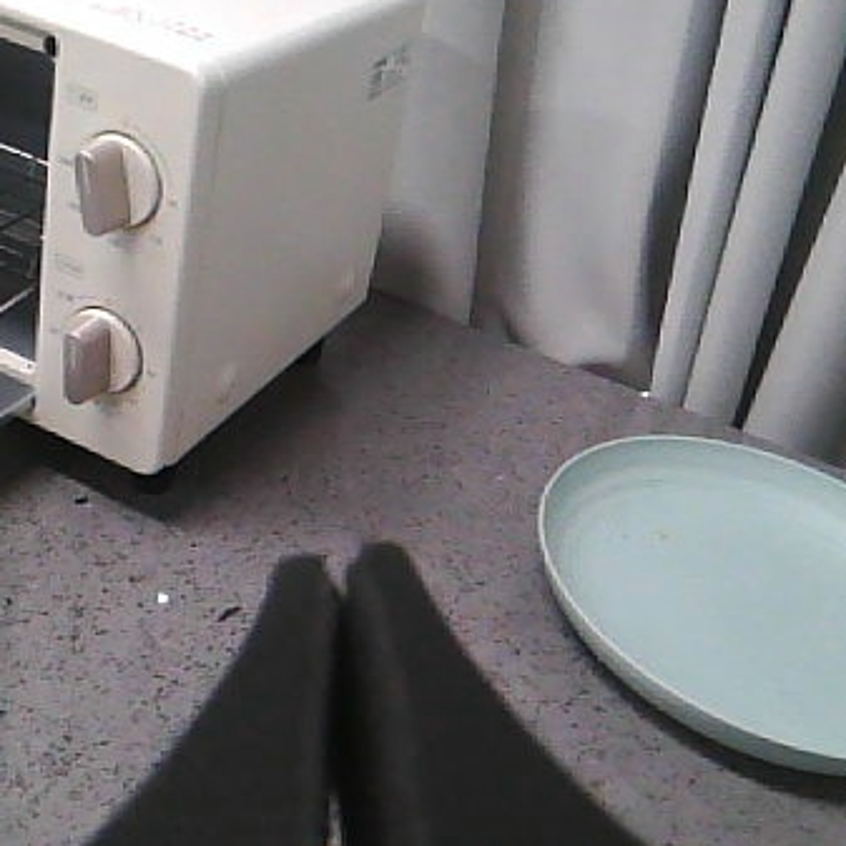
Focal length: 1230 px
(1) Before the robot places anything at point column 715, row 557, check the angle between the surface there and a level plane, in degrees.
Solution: 1 deg
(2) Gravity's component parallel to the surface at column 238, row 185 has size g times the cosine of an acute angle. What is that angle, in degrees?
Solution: 0 deg
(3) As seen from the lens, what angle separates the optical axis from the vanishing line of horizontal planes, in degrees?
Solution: 32 deg
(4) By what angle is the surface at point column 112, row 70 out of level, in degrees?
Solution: 85 deg
